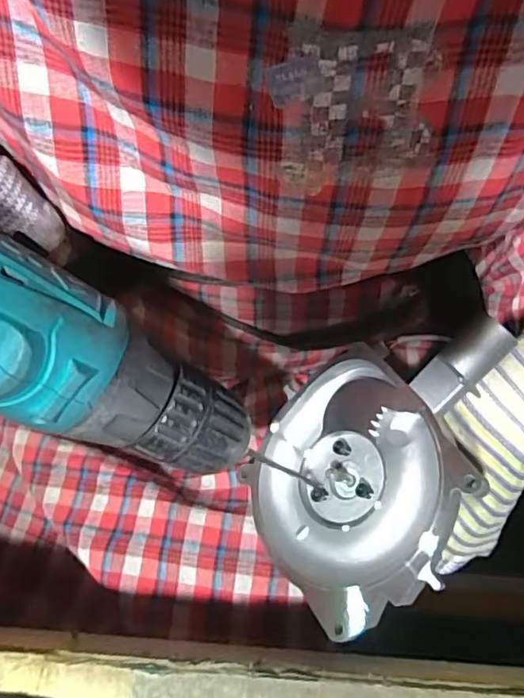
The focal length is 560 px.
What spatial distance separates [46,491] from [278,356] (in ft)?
0.507

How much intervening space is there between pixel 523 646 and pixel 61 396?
107.1 cm

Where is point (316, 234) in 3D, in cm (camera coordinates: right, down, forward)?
(2.1, -4.2, 20.4)

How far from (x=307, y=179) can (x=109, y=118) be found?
0.228 ft

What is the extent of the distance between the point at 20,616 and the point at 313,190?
317 millimetres

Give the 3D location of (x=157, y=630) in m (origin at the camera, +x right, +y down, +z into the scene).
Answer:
(-0.051, 0.142, 0.288)

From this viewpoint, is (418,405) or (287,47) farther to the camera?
(418,405)

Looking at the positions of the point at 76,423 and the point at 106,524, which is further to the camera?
the point at 106,524

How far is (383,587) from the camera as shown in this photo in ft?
0.793

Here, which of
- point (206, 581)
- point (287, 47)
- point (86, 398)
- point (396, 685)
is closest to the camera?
point (287, 47)

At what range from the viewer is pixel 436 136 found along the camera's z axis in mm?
163

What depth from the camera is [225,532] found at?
30.5 centimetres

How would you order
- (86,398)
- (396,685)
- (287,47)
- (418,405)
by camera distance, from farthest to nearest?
(418,405), (396,685), (86,398), (287,47)

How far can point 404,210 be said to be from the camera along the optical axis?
0.614 ft

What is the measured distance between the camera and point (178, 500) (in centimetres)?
31.8

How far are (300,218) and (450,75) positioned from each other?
0.220ft

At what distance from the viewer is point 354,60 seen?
145 mm

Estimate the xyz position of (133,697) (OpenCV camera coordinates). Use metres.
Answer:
(-0.050, 0.137, 0.227)

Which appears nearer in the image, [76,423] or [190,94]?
[190,94]

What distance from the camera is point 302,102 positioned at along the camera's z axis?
0.509 feet

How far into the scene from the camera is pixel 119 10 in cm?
15.0

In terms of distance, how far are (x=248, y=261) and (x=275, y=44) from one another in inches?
3.82

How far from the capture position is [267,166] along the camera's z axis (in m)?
0.175
